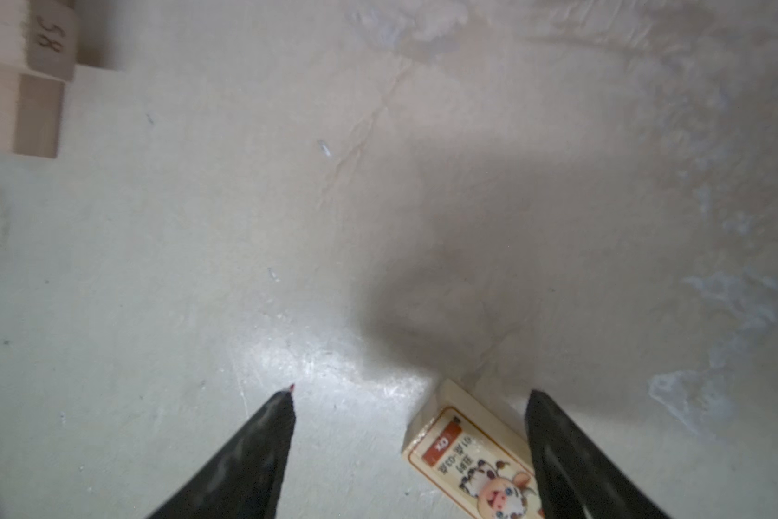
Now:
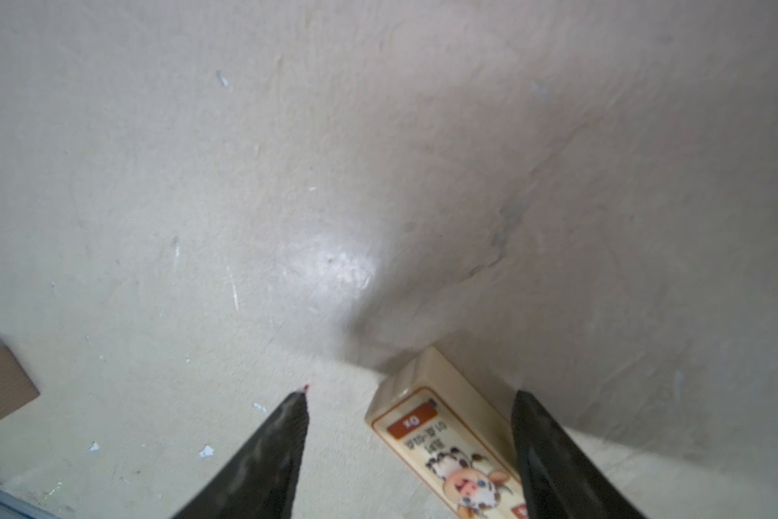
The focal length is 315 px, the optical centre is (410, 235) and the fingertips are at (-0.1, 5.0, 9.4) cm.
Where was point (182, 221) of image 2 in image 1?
[213, 368]
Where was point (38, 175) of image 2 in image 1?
[87, 320]
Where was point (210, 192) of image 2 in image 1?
[244, 348]
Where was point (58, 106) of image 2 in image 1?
[128, 272]
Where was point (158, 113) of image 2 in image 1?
[214, 288]
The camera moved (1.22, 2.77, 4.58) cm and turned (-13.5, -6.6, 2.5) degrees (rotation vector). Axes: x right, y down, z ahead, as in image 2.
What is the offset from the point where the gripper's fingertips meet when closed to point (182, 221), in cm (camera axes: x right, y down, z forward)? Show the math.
Match in image 1: (213, 368)
Lens distortion: small
Without the rotation = (213, 368) rotated by (13.5, 6.6, -2.5) degrees = (275, 289)
Shift in x = 275 − 182 = 93 px
Pixels from centre = 275 − 410 = -135 px
Depth = (focal length × move right − pixels from centre × move ahead) ÷ shift = (315 × 1.22 − (-135) × 4.58) ÷ 93 = (384.3 − (-618.3)) ÷ 93 = 1002.6 ÷ 93 = 10.8 cm
Right of the camera = (x − centre x) × depth ÷ focal length = (182 − 410) × 10.8 ÷ 315 = -7.8 cm
Down from the camera = (y − centre y) × depth ÷ focal length = (221 − 235) × 10.8 ÷ 315 = -0.5 cm
Offset = (right, down, depth) − fingertips = (-7.8, -0.5, 10.8) − (-0.1, 5.0, 9.4) = (-7.7, -5.5, 1.4) cm
If I closed now, would that point be between the fingertips? no
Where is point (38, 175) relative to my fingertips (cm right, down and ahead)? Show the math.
Match in image 1: (87, 320)
Lens distortion: small
Without the rotation = (87, 320) rotated by (13.5, 6.6, -2.5) degrees = (165, 251)
Shift in x = 165 − 38 = 127 px
Pixels from centre = 165 − 410 = -245 px
Depth = (focal length × move right − pixels from centre × move ahead) ÷ shift = (315 × 1.22 − (-245) × 4.58) ÷ 127 = (384.3 − (-1122.1)) ÷ 127 = 1506.4 ÷ 127 = 11.9 cm
Right of the camera ≈ -14.1 cm
Down from the camera ≈ -2.1 cm
Offset = (right, down, depth) − fingertips = (-14.1, -2.1, 11.9) − (-0.1, 5.0, 9.4) = (-14.0, -7.1, 2.5) cm
If I closed now, would that point be between the fingertips? no
